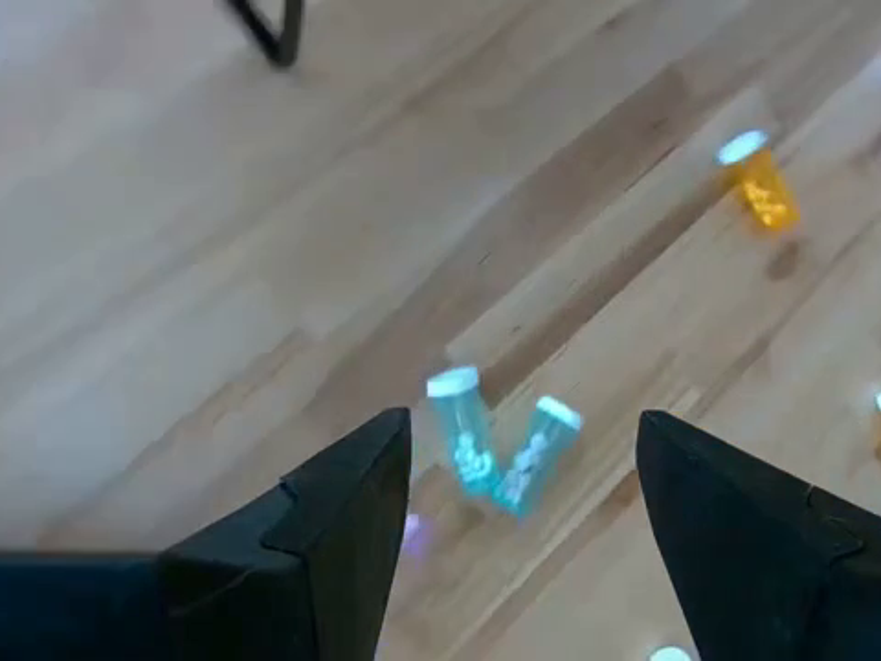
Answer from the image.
what depth is the white cap at pixel (454,382) at
A rough figure will do. Write numbers in words. -> Thirty-three centimetres
Determine whether the gripper is lined up with the white cap at pixel (454,382) to a tolerance of 3 centimetres. Reply YES or NO. -> NO
